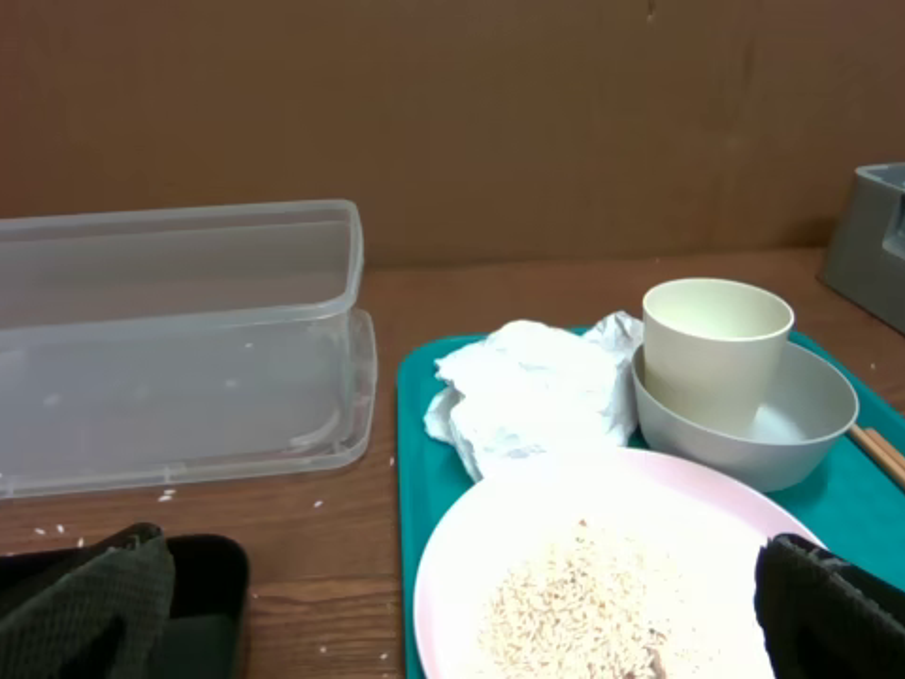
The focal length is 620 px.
**Question:** Please determine the vector pointing from the gripper's fingertips to the cup, with components in cm along the camera axes (x right, y up, z backward).
**Answer:** (14.6, 4.5, -26.0)

